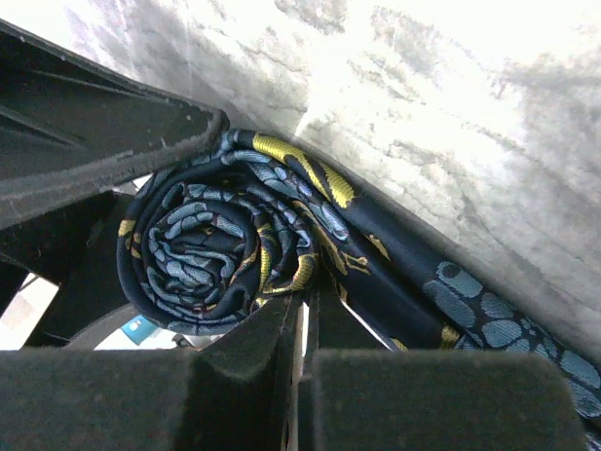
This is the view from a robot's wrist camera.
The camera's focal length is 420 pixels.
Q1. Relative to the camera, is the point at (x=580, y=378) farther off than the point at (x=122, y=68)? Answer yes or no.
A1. No

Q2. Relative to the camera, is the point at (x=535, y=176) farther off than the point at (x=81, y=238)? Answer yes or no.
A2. No

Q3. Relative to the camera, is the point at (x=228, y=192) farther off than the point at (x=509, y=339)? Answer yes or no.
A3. Yes

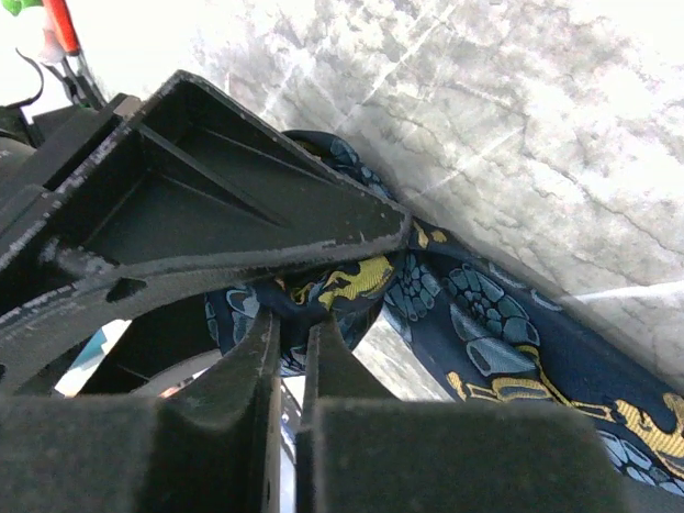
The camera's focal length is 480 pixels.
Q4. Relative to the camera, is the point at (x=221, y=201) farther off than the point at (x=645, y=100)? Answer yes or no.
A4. Yes

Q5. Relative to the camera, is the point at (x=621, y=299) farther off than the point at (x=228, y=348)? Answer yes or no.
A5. No

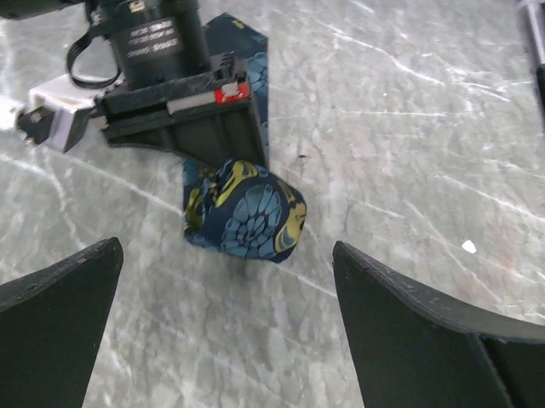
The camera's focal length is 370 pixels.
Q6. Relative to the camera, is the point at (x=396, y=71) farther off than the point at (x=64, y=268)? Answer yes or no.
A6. Yes

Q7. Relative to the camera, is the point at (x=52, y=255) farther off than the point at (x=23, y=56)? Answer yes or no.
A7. No

